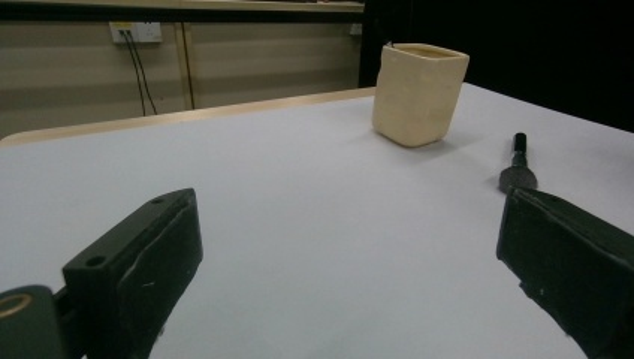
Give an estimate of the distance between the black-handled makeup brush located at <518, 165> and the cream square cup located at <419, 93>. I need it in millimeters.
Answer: I get 129 mm.
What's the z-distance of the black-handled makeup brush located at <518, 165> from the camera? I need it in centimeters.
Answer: 34.0 cm.
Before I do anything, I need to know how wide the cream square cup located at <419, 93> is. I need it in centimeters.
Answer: roughly 10.1 cm
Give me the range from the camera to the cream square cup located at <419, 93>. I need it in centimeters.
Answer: It's about 36.1 cm away.
